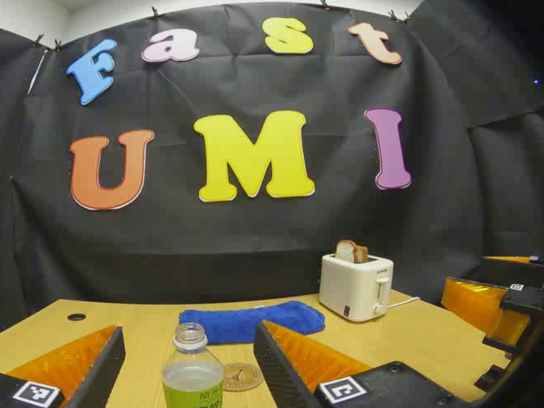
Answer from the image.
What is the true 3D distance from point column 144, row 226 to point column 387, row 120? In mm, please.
860mm.
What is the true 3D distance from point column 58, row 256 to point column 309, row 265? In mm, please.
774mm.
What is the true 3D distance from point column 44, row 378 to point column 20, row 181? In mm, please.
884mm.
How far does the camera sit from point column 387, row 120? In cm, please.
78.3cm.
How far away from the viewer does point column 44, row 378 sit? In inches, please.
1.9in.
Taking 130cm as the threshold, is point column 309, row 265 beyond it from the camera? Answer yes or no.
No.
